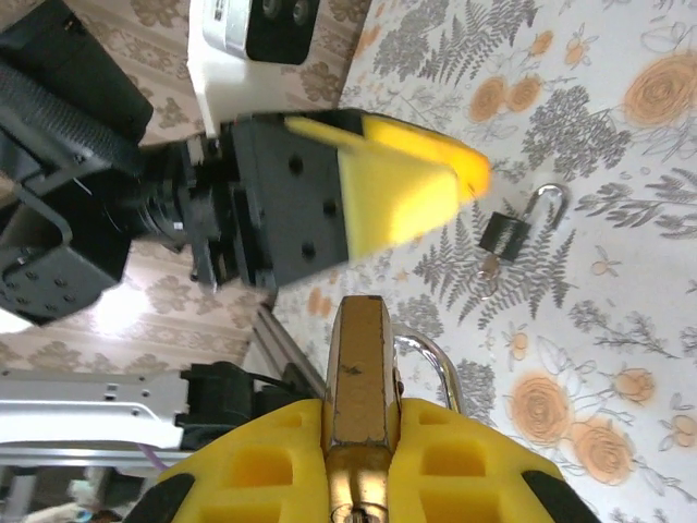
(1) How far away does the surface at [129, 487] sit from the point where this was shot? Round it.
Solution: 120 cm from the camera.
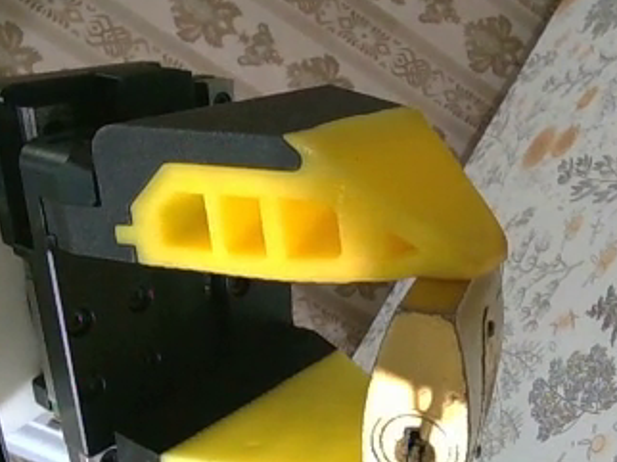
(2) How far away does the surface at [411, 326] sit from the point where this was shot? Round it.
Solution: 11 cm from the camera.
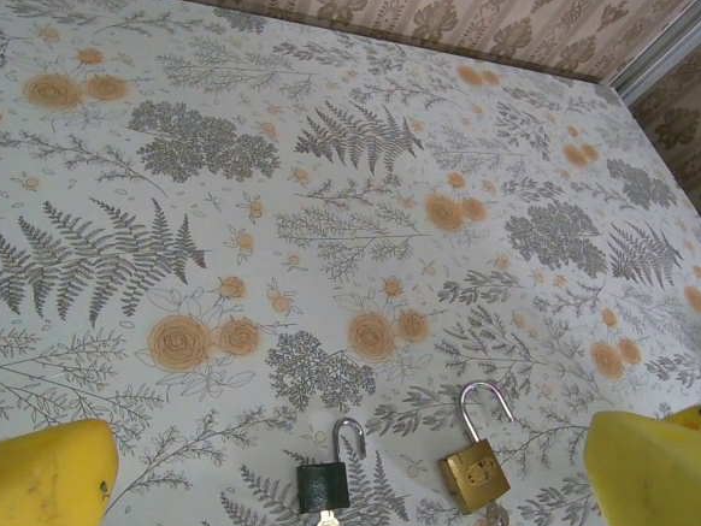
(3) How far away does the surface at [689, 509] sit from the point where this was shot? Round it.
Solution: 7 cm from the camera.
